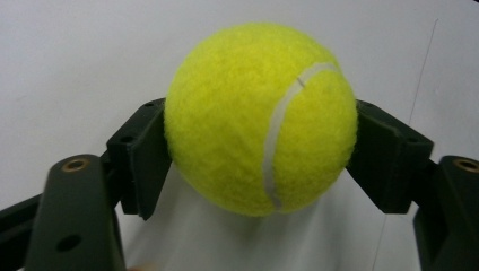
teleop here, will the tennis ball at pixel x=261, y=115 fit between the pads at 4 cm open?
No.

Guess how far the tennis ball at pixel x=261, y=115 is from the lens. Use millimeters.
Roughly 66 mm.

